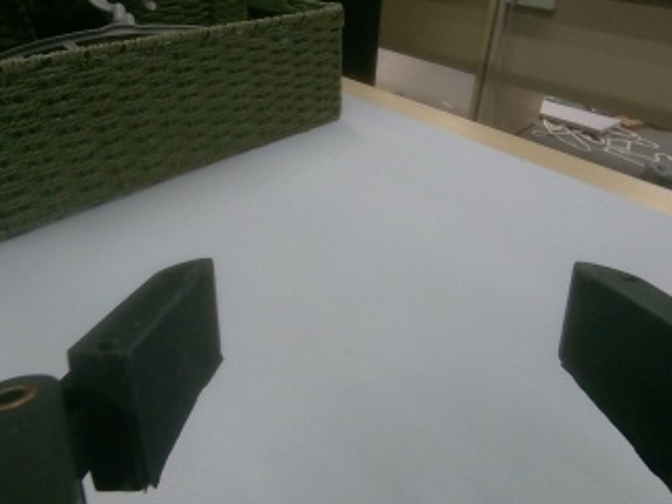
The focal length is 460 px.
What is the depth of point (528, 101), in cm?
209.3
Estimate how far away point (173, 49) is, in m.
0.369
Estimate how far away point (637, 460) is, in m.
0.217
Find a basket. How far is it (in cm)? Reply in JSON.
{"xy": [114, 116], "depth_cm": 36.0}
